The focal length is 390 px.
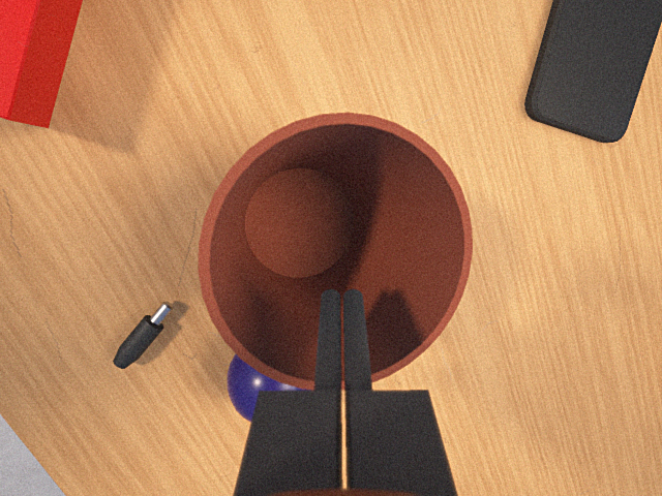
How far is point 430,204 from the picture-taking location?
136 millimetres

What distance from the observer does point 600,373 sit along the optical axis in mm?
270

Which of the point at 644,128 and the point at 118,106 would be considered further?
the point at 644,128

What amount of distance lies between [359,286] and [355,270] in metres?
0.01

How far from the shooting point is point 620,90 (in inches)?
8.57

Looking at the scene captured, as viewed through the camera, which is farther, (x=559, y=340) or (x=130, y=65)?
(x=559, y=340)

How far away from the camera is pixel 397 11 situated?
0.614 feet

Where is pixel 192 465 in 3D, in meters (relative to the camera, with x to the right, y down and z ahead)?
(-0.073, 0.115, 0.207)

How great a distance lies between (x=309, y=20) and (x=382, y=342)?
5.72 inches

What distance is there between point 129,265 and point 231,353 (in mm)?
65

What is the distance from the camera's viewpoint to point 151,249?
7.12 inches

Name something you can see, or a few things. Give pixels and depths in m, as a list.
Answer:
- plug (142, 337): 0.177 m
- cup (336, 237): 0.198 m

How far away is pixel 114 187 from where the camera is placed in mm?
172

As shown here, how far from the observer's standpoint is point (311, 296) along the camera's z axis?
179mm

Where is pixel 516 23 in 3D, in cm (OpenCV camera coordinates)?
(9.6, -11.7, 20.3)

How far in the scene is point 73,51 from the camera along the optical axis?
15.8 cm

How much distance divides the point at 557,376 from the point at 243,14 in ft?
0.92

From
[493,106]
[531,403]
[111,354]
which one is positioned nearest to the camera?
[111,354]
